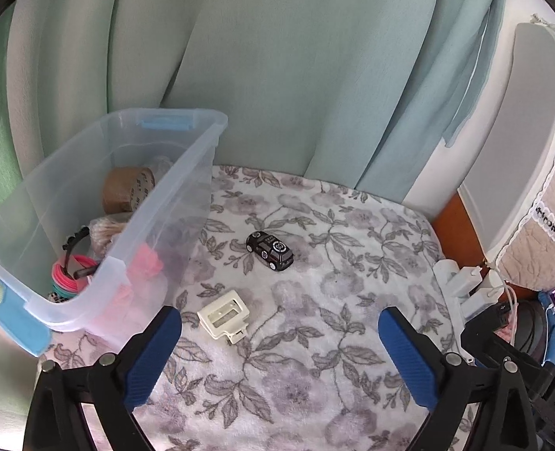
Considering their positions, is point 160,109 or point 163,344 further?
point 160,109

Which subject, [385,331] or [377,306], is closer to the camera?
[385,331]

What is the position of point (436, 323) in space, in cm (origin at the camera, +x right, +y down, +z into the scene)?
(25.3, 15.0, 29.4)

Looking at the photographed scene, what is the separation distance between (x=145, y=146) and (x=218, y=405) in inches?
14.61

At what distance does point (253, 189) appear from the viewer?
0.445m

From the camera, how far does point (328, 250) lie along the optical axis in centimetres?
36.7

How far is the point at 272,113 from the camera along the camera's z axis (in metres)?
0.369

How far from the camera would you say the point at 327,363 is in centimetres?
24.0

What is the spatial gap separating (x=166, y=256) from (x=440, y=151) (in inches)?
20.80

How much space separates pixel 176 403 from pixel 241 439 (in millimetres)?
77

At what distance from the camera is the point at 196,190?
281mm

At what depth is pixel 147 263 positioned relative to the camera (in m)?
0.195

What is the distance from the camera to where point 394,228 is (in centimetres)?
43.8

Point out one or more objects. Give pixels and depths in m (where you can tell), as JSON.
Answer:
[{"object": "cream plastic clip", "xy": [225, 318], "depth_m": 0.249}, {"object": "black toy car", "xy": [270, 250], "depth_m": 0.322}, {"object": "padded headboard", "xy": [533, 148]}, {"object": "clear plastic bin", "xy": [186, 156]}, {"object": "bedspread", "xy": [319, 363], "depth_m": 0.240}, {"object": "white power strip", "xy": [447, 272], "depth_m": 0.342}]

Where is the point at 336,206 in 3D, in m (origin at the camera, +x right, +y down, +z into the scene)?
(0.112, -0.037, 0.450)

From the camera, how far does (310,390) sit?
215 mm

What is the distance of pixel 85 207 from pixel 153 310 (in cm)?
18.8

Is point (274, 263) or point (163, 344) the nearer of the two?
point (163, 344)
